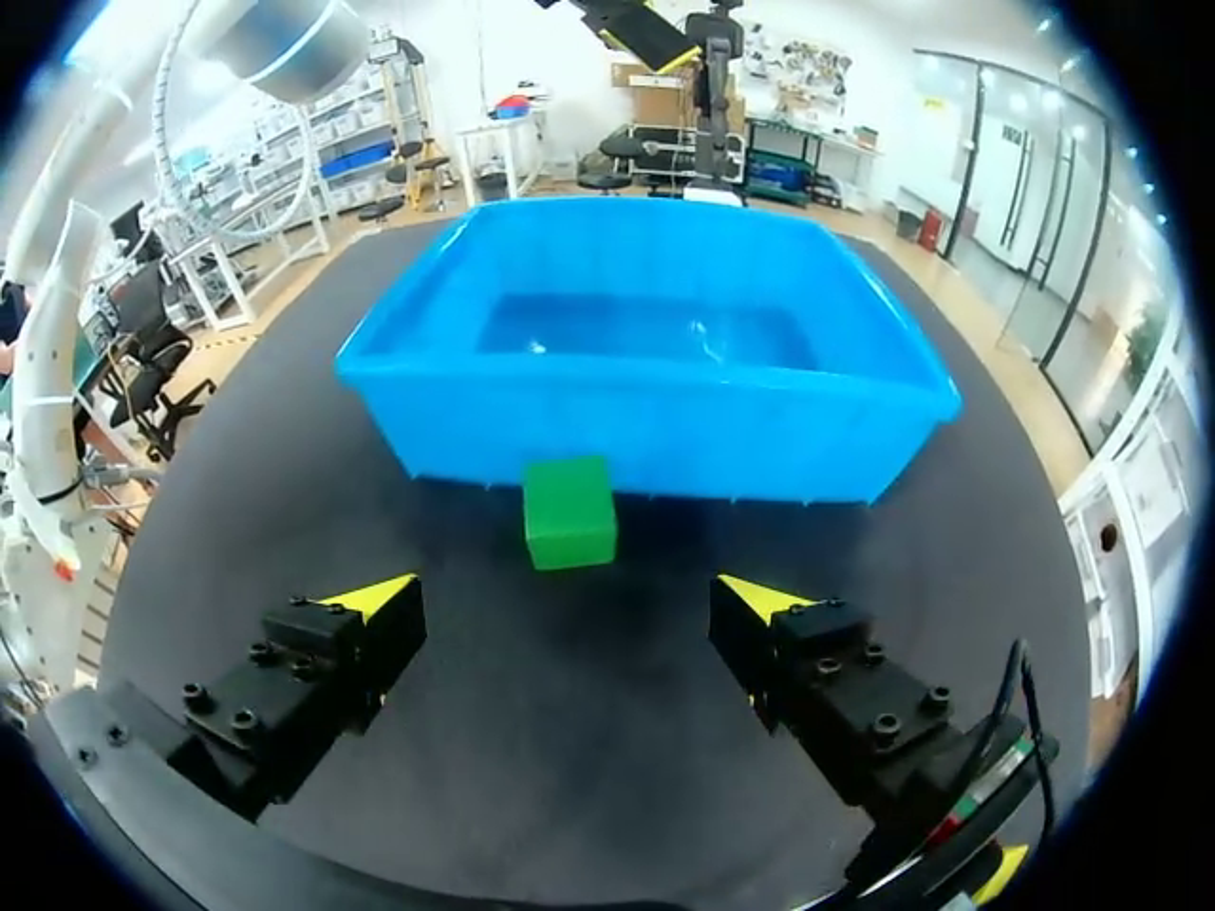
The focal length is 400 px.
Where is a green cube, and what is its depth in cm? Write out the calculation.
Location: (566, 509)
Endpoints: (562, 461), (575, 566)
Span in the image = √((575 - 562)² + (566 - 461)²) = 106 px
Real span ≈ 3.8 cm
Depth = focal length · real span / span in the image = 400 · 3.8 / 106 = 14.3 cm
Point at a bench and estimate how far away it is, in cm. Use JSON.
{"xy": [572, 762], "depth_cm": 9.8}
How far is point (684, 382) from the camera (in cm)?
10.8
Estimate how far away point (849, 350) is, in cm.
17.3
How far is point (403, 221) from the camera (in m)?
2.378
